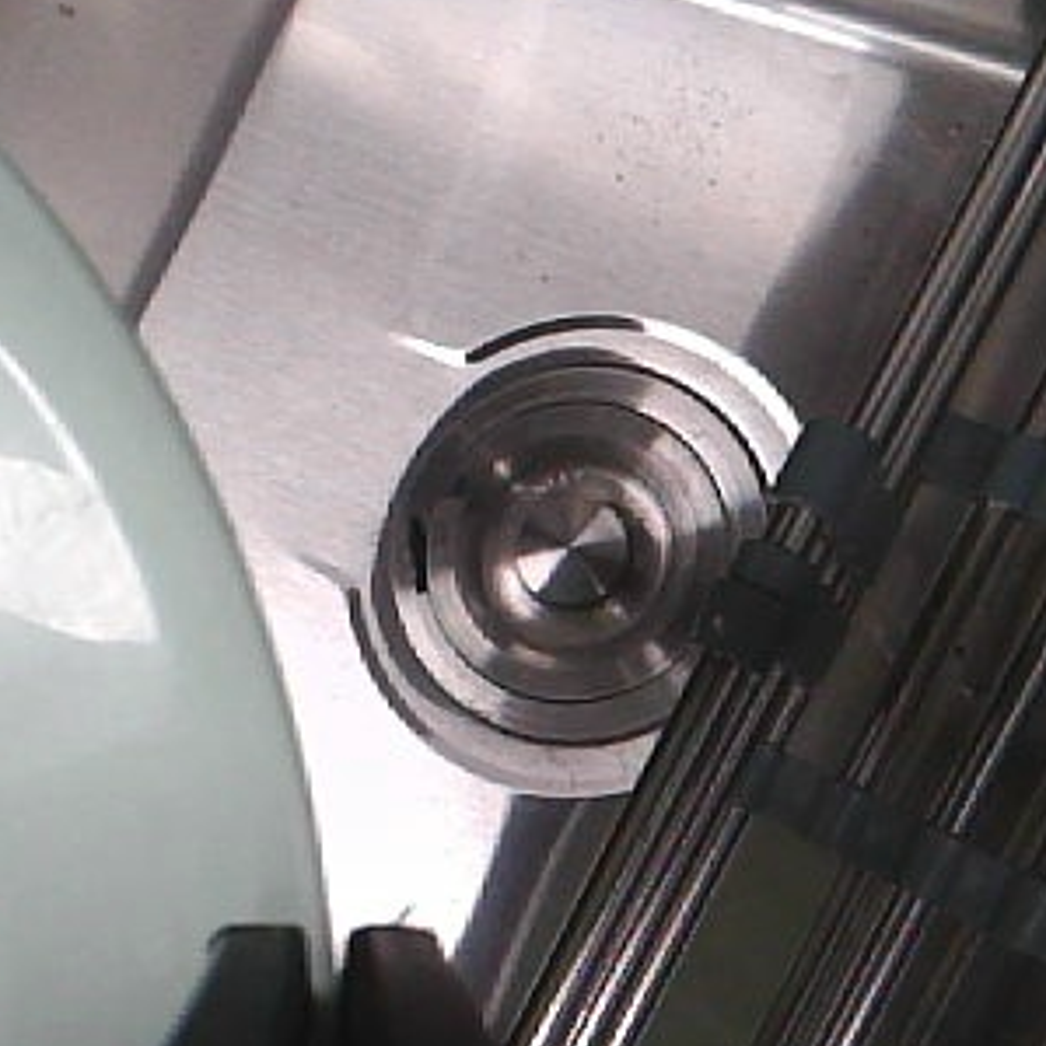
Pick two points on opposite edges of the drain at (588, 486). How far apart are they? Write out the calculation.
True span ≈ 13.8 cm
Endpoints: (459, 758), (663, 329)
Span in the image = √((663 − 459)² + (758 − 329)²) = 475 px
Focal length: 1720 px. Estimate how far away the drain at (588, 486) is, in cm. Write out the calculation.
Distance = focal length × true span ÷ span in the image = 1720 × 13.8 ÷ 475 = 50.0 cm
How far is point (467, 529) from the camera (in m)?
0.510
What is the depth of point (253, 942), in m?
0.110
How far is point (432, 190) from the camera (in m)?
0.534
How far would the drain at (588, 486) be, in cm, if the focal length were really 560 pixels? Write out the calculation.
Distance = focal length × true span ÷ span in the image = 560 × 13.8 ÷ 475 = 16.3 cm
